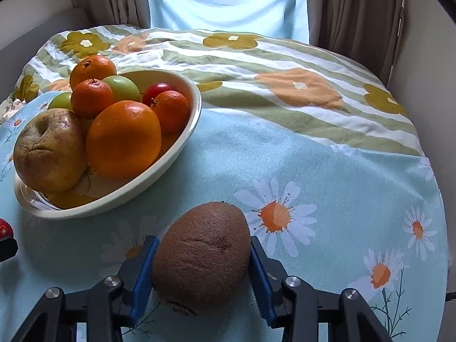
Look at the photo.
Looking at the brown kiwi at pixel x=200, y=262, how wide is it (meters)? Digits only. 0.047
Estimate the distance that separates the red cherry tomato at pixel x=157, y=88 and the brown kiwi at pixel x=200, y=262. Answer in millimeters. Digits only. 169
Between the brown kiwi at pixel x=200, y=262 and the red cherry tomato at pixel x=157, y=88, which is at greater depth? red cherry tomato
